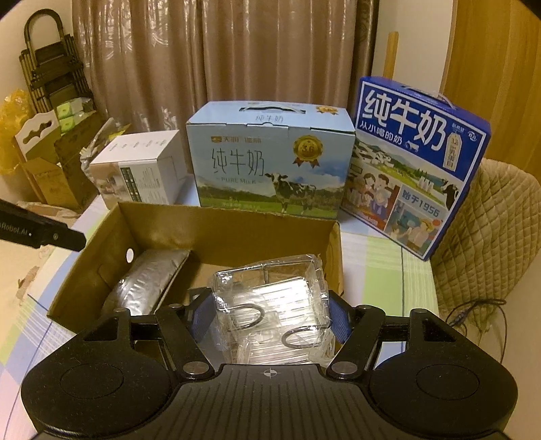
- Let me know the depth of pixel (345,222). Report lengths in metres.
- Looking through the camera, pixel (345,222) is about 0.500 metres away.
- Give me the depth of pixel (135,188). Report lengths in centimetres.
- Looking through the camera, pixel (135,188) is about 46.9 centimetres away.
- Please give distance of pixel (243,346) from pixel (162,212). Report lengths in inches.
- As the crow flies, pixel (243,346) to pixel (162,212) is 10.9 inches.
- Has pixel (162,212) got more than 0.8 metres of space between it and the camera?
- no
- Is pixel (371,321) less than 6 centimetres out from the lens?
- no
